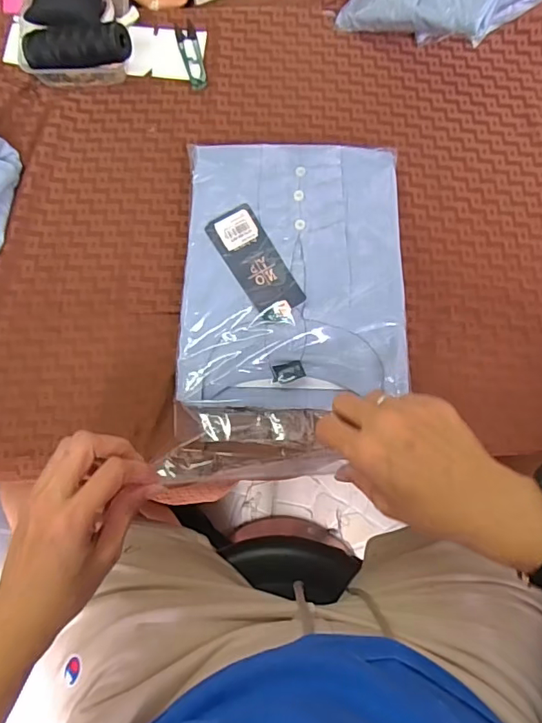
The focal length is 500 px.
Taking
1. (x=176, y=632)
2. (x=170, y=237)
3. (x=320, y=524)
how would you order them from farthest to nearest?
(x=320, y=524) > (x=170, y=237) > (x=176, y=632)

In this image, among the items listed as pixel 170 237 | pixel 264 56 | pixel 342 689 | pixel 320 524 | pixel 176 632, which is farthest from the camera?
pixel 320 524

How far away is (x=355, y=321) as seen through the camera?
460 millimetres

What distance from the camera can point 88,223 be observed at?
0.52 metres

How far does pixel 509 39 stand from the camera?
1.974 ft

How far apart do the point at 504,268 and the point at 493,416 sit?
15.8cm

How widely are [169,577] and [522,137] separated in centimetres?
61.8

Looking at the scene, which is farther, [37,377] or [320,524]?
[320,524]

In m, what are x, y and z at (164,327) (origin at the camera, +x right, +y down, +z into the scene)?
(-0.104, -0.033, 0.486)

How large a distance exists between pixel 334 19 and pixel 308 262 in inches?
13.72

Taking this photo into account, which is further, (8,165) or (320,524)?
(320,524)

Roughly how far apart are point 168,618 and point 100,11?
66.0cm

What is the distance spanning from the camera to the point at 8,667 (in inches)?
12.20

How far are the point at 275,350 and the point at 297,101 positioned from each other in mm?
320

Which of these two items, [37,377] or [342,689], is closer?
[342,689]

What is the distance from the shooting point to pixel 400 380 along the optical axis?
447 mm

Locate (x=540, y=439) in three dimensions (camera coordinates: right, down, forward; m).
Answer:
(0.249, 0.072, 0.460)

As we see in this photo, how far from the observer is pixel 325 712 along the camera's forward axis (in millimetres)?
306

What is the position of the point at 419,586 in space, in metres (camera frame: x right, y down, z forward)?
(0.151, 0.229, 0.507)

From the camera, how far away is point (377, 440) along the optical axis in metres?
0.32

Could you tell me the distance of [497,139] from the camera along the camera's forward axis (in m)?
0.56

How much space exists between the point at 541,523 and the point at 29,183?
55.1cm

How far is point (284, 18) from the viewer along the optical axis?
1.992ft
